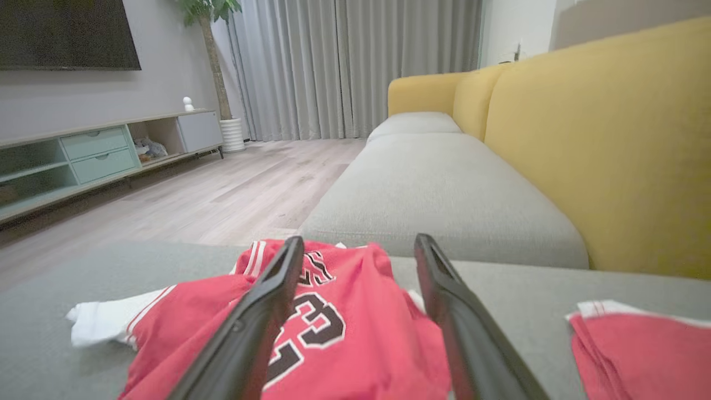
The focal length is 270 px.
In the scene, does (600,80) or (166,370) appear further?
(600,80)

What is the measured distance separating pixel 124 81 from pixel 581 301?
3.081 metres

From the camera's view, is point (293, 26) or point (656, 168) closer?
point (656, 168)

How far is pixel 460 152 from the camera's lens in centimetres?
94.8

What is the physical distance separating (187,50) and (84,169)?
182.2cm

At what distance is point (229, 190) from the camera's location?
190.0 cm

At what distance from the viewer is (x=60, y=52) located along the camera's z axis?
5.357 feet

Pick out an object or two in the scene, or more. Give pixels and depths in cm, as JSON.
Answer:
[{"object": "mustard-yellow upholstered backrest", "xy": [600, 139], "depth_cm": 49.2}, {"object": "jersey", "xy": [344, 339], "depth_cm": 23.4}]

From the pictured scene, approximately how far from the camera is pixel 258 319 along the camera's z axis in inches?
2.86

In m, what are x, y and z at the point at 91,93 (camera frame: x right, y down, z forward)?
(-1.944, -0.951, 1.921)

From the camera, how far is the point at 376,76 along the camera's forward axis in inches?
128.28

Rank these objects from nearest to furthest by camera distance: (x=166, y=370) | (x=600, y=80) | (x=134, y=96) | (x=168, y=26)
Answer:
1. (x=166, y=370)
2. (x=600, y=80)
3. (x=134, y=96)
4. (x=168, y=26)

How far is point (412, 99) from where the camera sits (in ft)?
8.580

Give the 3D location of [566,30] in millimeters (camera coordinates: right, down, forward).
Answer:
(962, -880, 1202)

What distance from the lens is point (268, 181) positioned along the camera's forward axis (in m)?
2.015

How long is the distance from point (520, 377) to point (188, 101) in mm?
3254

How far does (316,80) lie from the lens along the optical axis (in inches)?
133.65

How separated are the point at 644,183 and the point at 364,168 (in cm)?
61.9
